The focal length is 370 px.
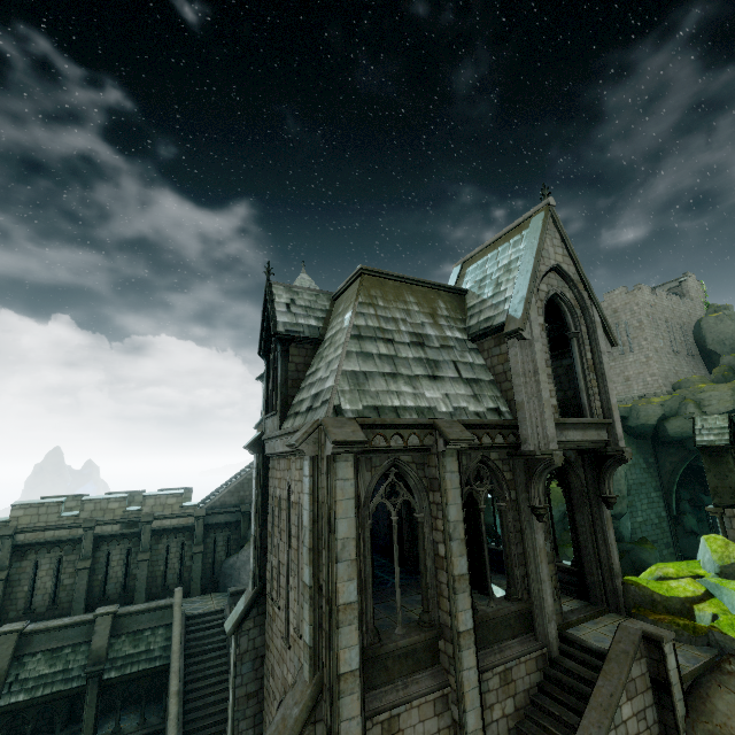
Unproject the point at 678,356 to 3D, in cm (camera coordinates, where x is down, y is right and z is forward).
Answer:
(-119, 3376, 3994)

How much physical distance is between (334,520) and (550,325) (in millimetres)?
12544

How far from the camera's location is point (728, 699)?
881 cm

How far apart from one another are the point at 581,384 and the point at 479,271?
6.37m

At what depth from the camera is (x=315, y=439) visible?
356 inches

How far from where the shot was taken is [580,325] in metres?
13.9

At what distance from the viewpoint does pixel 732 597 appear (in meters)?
11.2

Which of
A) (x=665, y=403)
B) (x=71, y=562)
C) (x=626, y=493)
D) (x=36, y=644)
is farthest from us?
(x=665, y=403)

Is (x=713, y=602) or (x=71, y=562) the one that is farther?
(x=71, y=562)

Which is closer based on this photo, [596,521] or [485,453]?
[485,453]

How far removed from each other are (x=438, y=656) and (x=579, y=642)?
14.7 ft

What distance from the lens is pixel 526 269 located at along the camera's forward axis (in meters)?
13.2

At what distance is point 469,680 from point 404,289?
1217cm

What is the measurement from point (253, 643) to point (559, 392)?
15.1m

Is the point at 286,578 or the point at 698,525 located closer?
the point at 286,578

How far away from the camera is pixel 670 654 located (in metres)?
9.01

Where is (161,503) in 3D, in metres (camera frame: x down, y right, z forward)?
(8.41, -12.74, 22.72)

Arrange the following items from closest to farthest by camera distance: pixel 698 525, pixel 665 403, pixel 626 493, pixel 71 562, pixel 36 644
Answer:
pixel 36 644 < pixel 71 562 < pixel 626 493 < pixel 665 403 < pixel 698 525

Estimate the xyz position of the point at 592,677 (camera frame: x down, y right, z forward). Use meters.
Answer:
(8.22, 5.97, 9.77)

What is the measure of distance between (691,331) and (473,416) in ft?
156

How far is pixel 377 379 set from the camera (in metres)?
10.8

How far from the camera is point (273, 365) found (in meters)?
15.6

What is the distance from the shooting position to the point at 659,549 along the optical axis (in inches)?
1278
